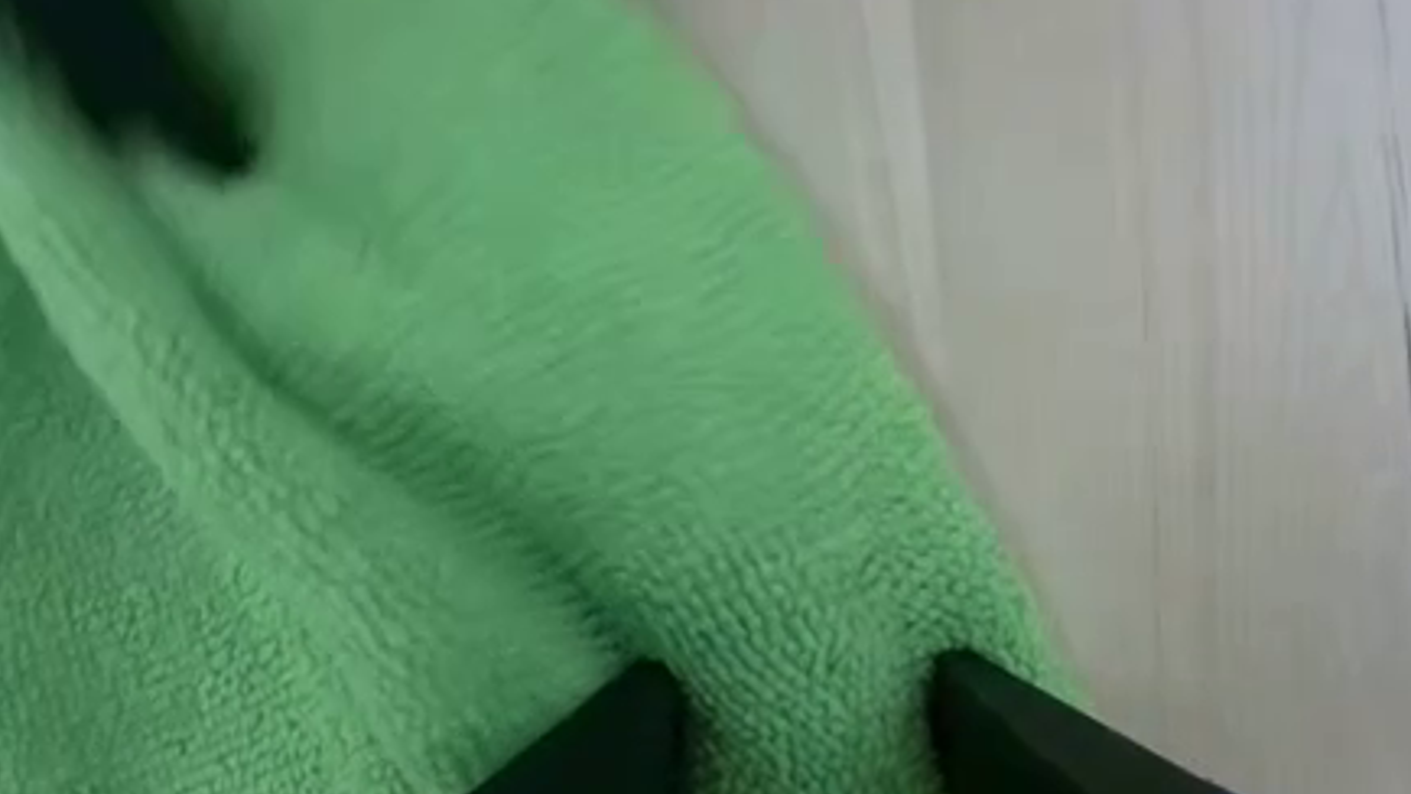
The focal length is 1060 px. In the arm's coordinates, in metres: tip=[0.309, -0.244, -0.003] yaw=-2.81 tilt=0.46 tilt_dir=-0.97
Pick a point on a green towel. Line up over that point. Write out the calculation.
Green towel: at (196, 489)
Spot straight below the gripper: (798, 705)
Gap right in the picture ≈ -0.064 m
Gap up in the picture ≈ 0.023 m
Picture right, in the arm's axes = (cos(yaw), sin(yaw)) = (cos(-2.81), sin(-2.81)) = (-0.946, -0.326)
Picture up, in the arm's axes = (-sin(yaw), cos(yaw)) = (0.326, -0.946)
Move = gap right × picture right + gap up × picture up = -0.064 × (-0.946, -0.326) + 0.023 × (0.326, -0.946) = (0.068, -0.001) m
Target = tip + move = (0.309, -0.244) + (0.068, -0.001) = (0.377, -0.245) m
Distance to move = √(0.068² + (-0.001)²) = 0.068 m
Lined up to begin with (within 0.02 m)? 0.068 ≥ 0.02, so no
